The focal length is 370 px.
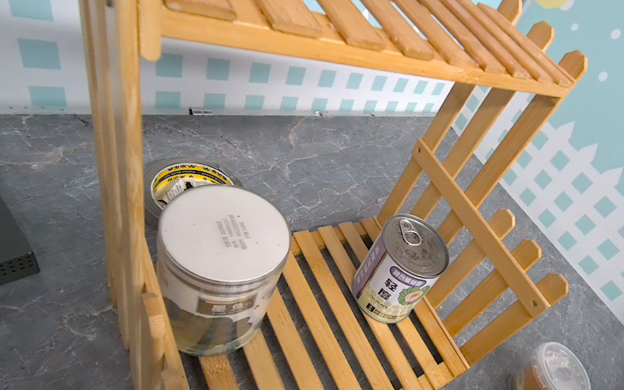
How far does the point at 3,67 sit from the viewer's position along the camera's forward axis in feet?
1.500

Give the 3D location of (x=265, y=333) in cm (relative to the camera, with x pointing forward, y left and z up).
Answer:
(34.4, 4.0, -12.0)

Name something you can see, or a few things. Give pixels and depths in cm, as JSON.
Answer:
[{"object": "pull-tab tin", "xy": [400, 267], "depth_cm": 32.4}, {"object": "white-lidded can", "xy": [223, 245], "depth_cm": 26.0}]

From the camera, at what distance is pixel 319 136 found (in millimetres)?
604

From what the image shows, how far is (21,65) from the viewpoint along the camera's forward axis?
462mm

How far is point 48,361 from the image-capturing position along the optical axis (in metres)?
0.298

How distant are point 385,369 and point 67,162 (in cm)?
37.0

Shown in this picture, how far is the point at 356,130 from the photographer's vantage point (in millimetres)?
655

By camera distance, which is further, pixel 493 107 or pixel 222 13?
pixel 493 107

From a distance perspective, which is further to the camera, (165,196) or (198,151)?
(198,151)

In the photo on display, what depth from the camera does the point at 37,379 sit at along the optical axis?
0.949 feet

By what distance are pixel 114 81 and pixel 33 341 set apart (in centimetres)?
25.8

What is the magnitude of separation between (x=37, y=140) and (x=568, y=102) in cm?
79.4

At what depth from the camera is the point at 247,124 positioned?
564 mm

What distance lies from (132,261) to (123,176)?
4.8 centimetres

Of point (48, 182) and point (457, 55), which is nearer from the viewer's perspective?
point (457, 55)

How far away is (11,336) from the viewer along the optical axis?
30.5 centimetres

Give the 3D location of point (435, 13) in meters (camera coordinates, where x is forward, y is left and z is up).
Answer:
(0.224, -0.077, 0.104)
